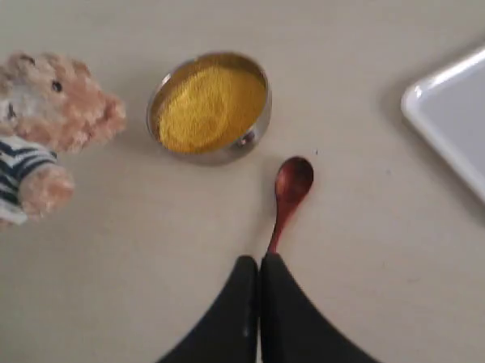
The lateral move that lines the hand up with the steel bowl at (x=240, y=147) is 0.014 m to the left.
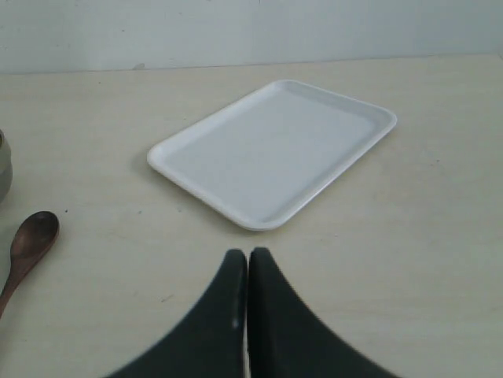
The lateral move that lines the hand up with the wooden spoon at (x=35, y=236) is 0.187 m to the left.
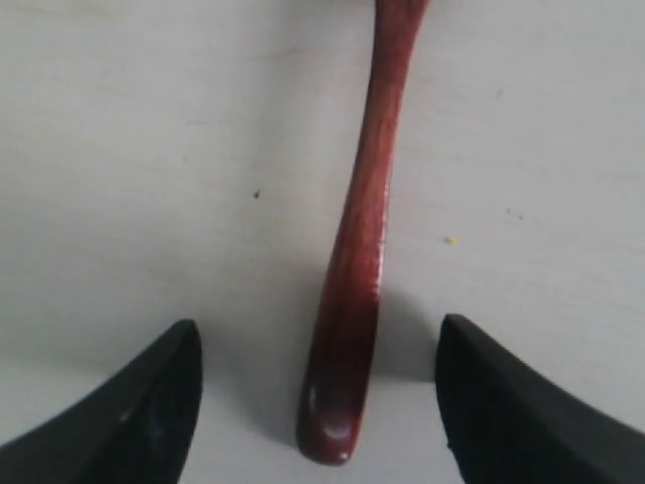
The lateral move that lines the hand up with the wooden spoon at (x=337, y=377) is 0.004 m to the right.
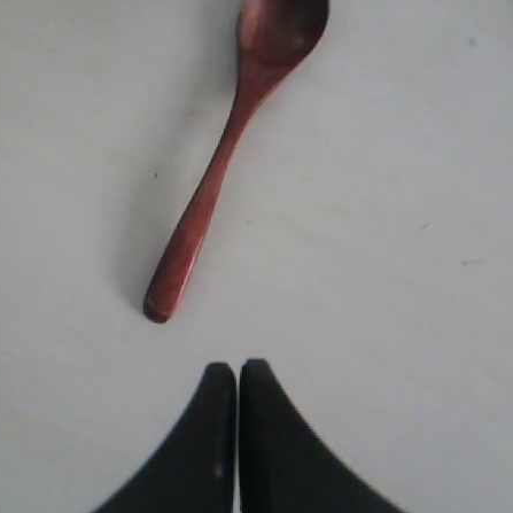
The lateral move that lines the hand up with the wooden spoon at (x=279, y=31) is 0.022 m to the right.
